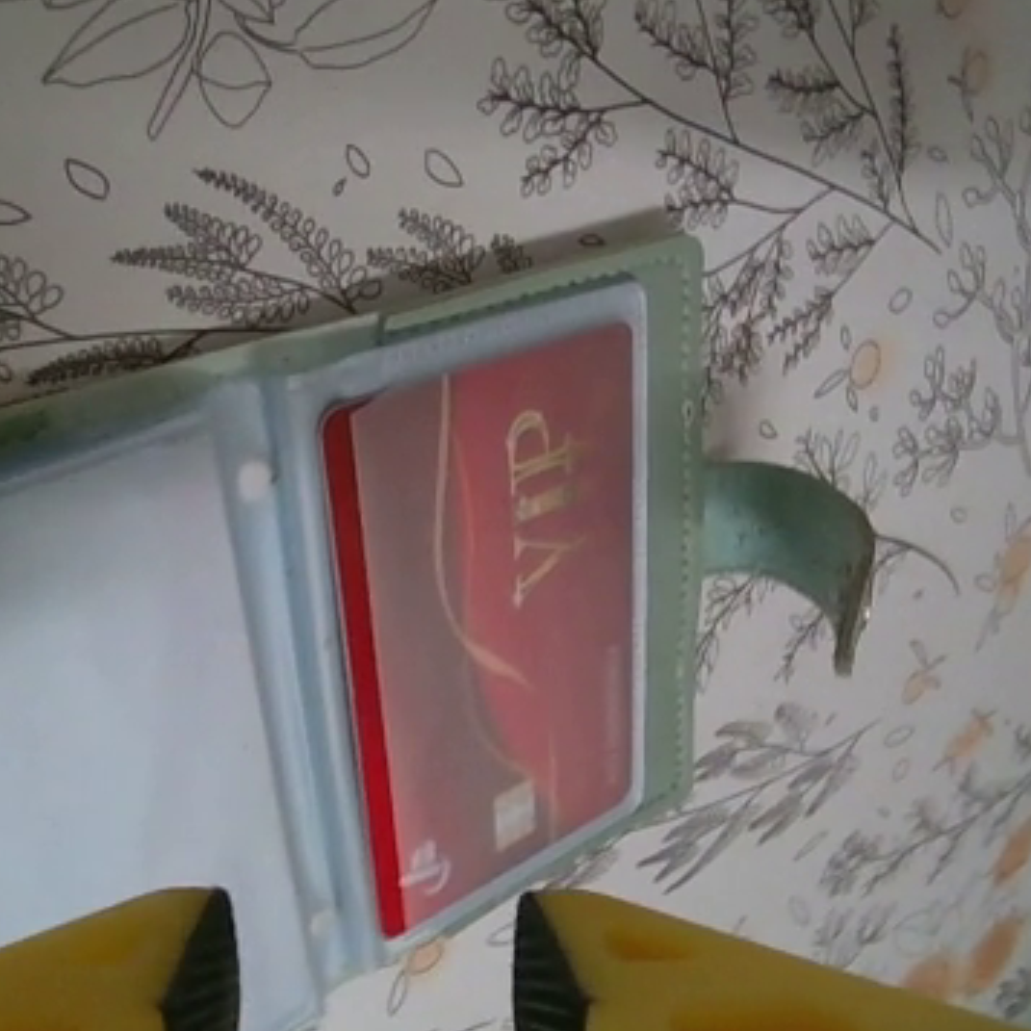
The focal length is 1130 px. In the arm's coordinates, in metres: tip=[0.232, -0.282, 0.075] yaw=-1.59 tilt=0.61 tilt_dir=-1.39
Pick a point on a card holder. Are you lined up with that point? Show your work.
Card holder: pixel (304, 625)
Spot straight below the gripper: (122, 696)
Offset right in the image ≈ 0.025 m
Offset up in the image ≈ 0.003 m
Image right, in the arm's axes = (cos(yaw), sin(yaw)) = (cos(-1.59), sin(-1.59)) = (-0.019, -1.000)
Image up, in the arm's axes = (-sin(yaw), cos(yaw)) = (1.000, -0.019)
Move = offset right · image right + offset up · image up = 0.025 · (-0.019, -1.000) + 0.003 · (1.000, -0.019) = (0.003, -0.025) m
Target = tip + move = (0.232, -0.282) + (0.003, -0.025) = (0.235, -0.307) m
Distance to move = √(0.003² + (-0.025)²) = 0.025 m
Lined up (within 0.02 m)? 0.025 ≥ 0.02, so no
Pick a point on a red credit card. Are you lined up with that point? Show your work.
Red credit card: pixel (477, 480)
Spot straight below the gripper: (122, 696)
Offset right in the image ≈ 0.052 m
Offset up in the image ≈ 0.018 m
Image right, in the arm's axes = (cos(yaw), sin(yaw)) = (cos(-1.59), sin(-1.59)) = (-0.019, -1.000)
Image up, in the arm's axes = (-sin(yaw), cos(yaw)) = (1.000, -0.019)
Move = offset right · image right + offset up · image up = 0.052 · (-0.019, -1.000) + 0.018 · (1.000, -0.019) = (0.017, -0.052) m
Target = tip + move = (0.232, -0.282) + (0.017, -0.052) = (0.249, -0.334) m
Distance to move = √(0.017² + (-0.052)²) = 0.055 m
Lined up (within 0.02 m)? 0.055 ≥ 0.02, so no
